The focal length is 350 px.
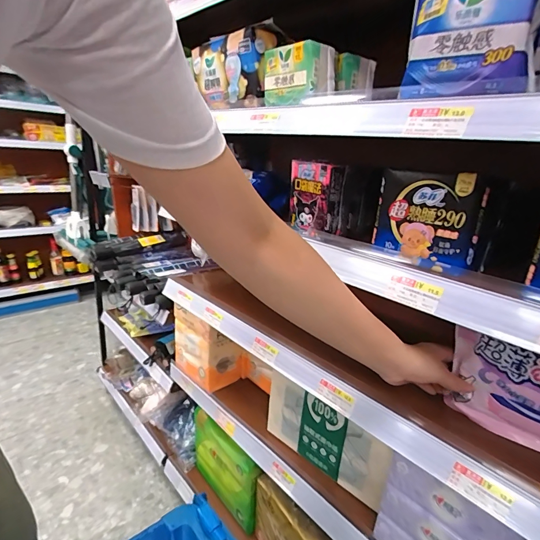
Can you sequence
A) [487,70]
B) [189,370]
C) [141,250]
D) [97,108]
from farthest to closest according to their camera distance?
[141,250], [189,370], [487,70], [97,108]

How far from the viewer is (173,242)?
57.65 inches

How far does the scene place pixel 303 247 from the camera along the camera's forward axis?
1.189ft

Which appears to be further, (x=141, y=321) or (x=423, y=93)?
(x=141, y=321)

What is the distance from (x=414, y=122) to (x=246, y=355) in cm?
68.3

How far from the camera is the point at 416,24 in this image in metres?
0.36

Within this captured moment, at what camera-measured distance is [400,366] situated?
40.9 cm

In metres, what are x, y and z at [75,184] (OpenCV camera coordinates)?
(-0.702, -0.303, 1.365)

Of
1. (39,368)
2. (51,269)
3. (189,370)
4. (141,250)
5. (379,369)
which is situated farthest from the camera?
(51,269)

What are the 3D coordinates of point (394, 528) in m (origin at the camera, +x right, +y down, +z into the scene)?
(0.186, 0.387, 0.485)

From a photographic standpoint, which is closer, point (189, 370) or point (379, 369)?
point (379, 369)

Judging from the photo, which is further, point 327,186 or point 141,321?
point 141,321

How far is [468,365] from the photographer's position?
1.438 feet

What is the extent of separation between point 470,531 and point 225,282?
2.700 ft

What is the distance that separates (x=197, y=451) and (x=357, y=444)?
0.59 metres

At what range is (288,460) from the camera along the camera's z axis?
2.197 ft

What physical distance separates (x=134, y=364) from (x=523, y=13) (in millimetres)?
1460

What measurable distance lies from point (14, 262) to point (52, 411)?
4.003 feet

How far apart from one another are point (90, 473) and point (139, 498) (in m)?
0.21

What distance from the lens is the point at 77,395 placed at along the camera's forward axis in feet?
5.33

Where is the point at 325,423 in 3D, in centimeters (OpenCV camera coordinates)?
(10.2, 28.0, 61.5)

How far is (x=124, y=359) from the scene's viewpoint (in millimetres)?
1473

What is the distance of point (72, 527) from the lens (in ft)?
3.34
